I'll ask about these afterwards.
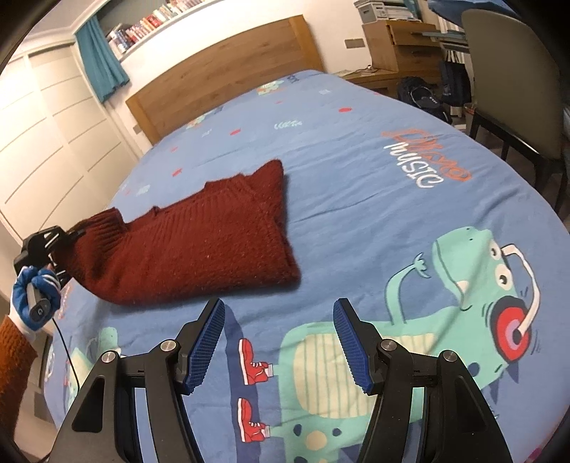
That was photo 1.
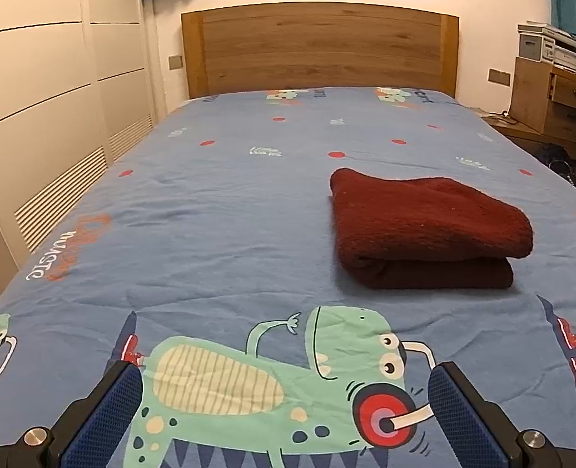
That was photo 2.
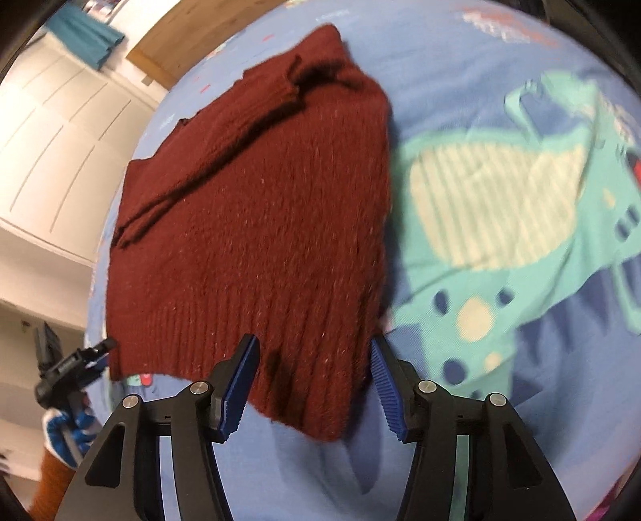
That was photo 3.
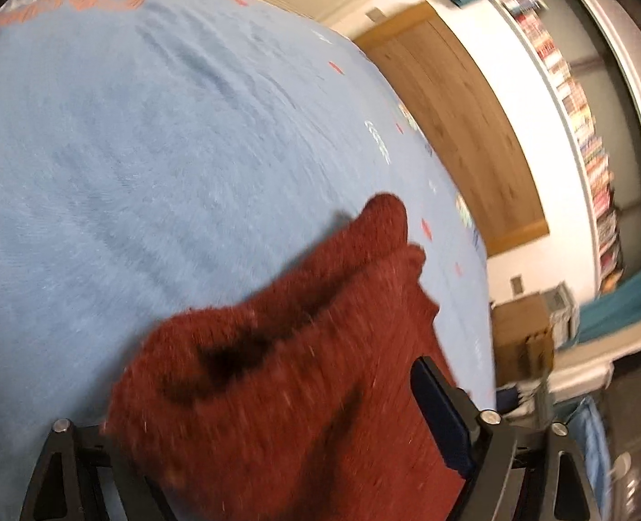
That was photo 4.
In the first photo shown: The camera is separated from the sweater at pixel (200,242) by 0.27 meters.
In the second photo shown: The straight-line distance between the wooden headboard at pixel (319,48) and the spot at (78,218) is 1.55 meters.
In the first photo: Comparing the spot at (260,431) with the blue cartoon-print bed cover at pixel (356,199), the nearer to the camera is the spot at (260,431).
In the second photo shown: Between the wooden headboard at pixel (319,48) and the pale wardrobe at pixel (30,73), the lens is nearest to the pale wardrobe.
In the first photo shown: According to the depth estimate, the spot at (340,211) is 0.28 meters from the camera.
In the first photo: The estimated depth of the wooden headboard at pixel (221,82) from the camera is 1.30 meters.
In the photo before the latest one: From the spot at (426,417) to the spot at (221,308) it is 0.15 meters.
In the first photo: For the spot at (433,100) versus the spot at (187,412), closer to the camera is the spot at (187,412).
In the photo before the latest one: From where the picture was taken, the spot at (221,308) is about 0.17 meters away.
